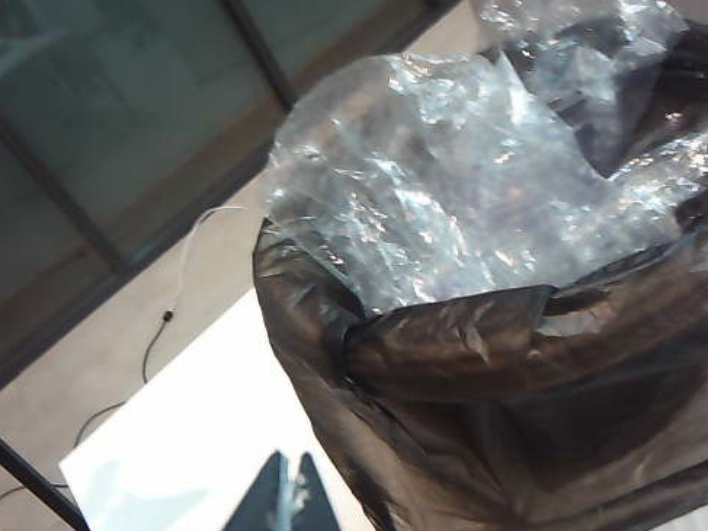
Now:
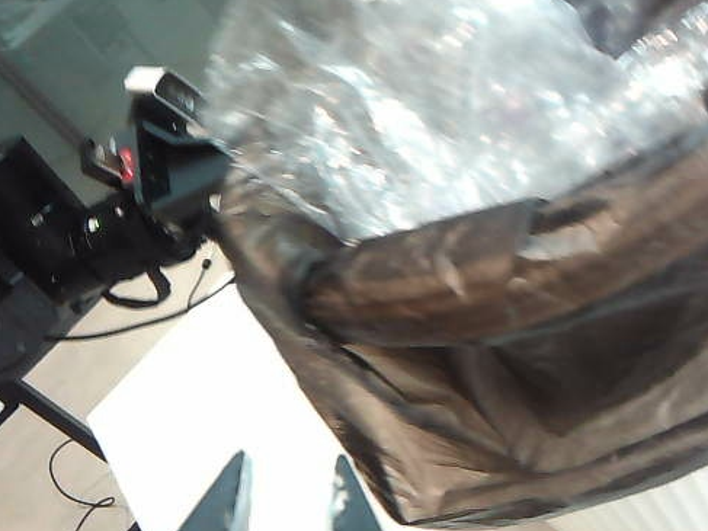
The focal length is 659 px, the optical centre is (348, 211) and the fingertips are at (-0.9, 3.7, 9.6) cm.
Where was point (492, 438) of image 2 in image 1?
[494, 490]
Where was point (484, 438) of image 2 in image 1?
[488, 490]
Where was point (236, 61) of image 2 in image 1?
[292, 148]
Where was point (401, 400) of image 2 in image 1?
[421, 451]
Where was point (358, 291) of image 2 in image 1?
[396, 351]
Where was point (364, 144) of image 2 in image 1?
[392, 225]
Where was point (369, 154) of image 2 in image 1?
[396, 234]
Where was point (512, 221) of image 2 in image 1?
[530, 303]
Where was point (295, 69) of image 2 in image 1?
[339, 157]
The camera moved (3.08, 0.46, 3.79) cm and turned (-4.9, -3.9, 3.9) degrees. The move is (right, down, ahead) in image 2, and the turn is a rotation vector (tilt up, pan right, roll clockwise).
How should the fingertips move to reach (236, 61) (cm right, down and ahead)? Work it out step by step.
Same point in image 1: (292, 148)
Lens distortion: small
Corrected for the turn = (292, 148) rotated by (4.9, 3.9, -3.9) degrees = (330, 93)
Disparity in x = 330 - 236 = 94 px
Pixels from centre = 330 - 348 = -18 px
Depth = (focal length * move right - pixels from centre * move ahead) / disparity = (659 * 3.08 - (-18) * 3.79) / 94 = (2029.72 - (-68.22)) / 94 = 2097.94 / 94 = 22.3 cm
Right of the camera = (x - centre x) * depth / focal length = (236 - 348) * 22.3 / 659 = -3.8 cm
Down from the camera = (y - centre y) * depth / focal length = (61 - 211) * 22.3 / 659 = -5.1 cm
From the fingertips = (right, down, depth) - fingertips = (-3.8, -5.1, 22.3) - (-0.9, 3.7, 9.6) = (-2.9, -8.8, 12.7) cm
Is that point where the fingertips would close? no
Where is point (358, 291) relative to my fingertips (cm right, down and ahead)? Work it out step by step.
Same point in image 1: (396, 351)
Lens distortion: small
Corrected for the turn = (396, 351) rotated by (4.9, 3.9, -3.9) degrees = (448, 289)
Disparity in x = 448 - 358 = 90 px
Pixels from centre = 448 - 348 = 100 px
Depth = (focal length * move right - pixels from centre * move ahead) / disparity = (659 * 3.08 - 100 * 3.79) / 90 = (2029.72 - 379) / 90 = 1650.72 / 90 = 18.3 cm
Right of the camera = (x - centre x) * depth / focal length = (358 - 348) * 18.3 / 659 = 0.3 cm
Down from the camera = (y - centre y) * depth / focal length = (291 - 211) * 18.3 / 659 = 2.2 cm
From the fingertips = (right, down, depth) - fingertips = (0.3, 2.2, 18.3) - (-0.9, 3.7, 9.6) = (1.2, -1.5, 8.7) cm
Is that point where the fingertips would close? no
